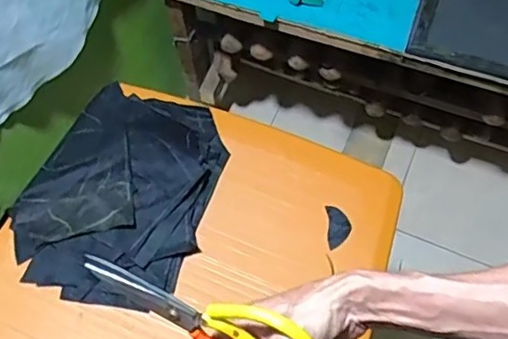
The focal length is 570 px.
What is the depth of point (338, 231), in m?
0.73
